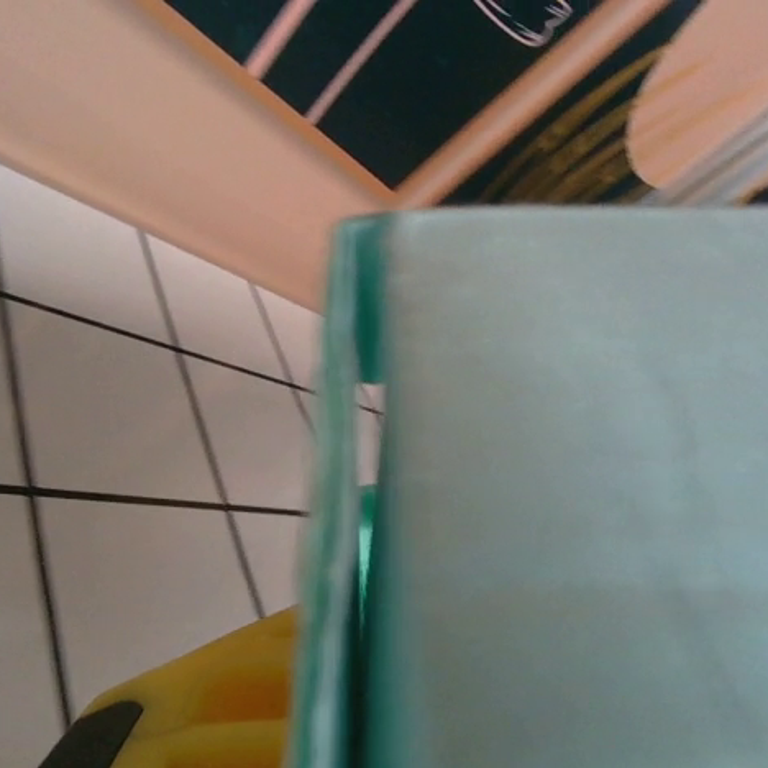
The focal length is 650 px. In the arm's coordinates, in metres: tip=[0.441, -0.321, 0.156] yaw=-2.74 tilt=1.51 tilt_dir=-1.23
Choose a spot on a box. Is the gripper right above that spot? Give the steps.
Box: pixel (616, 525)
Going straight down, the gripper lands at: (359, 633)
Gap right in the image ≈ -0.003 m
Gap up in the image ≈ -0.009 m (measured in the arm's xy plane; from this camera angle, the point appears above the landing spot)
Image right, in the arm's axes = (cos(yaw), sin(yaw)) = (cos(-2.74), sin(-2.74)) = (-0.920, -0.391)
Image up, in the arm's axes = (-sin(yaw), cos(yaw)) = (0.391, -0.920)
Move = gap right * image right + gap up * image up = -0.003 * (-0.920, -0.391) + (-0.009) * (0.391, -0.920) = (-0.001, 0.009) m
New position = tip + move = (0.441, -0.321) + (-0.001, 0.009) = (0.440, -0.312) m
Distance to move = sqrt((-0.001)^2 + 0.009^2) = 0.009 m
Lined up (within 0.02 m)? 0.009 < 0.02, so yes
